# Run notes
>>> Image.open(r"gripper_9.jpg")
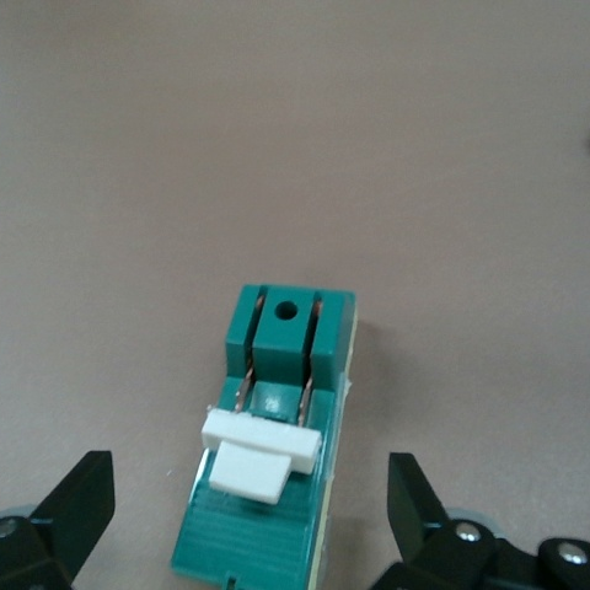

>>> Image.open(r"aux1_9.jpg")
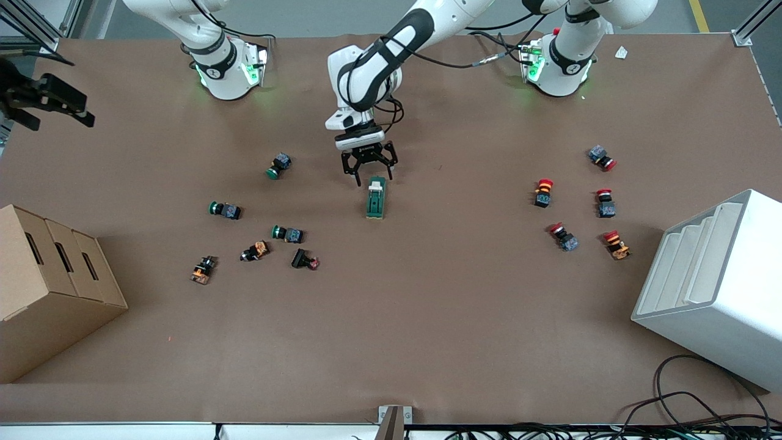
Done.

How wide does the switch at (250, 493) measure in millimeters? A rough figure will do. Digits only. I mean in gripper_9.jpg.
14
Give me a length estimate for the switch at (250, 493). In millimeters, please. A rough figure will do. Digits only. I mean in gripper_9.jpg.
23
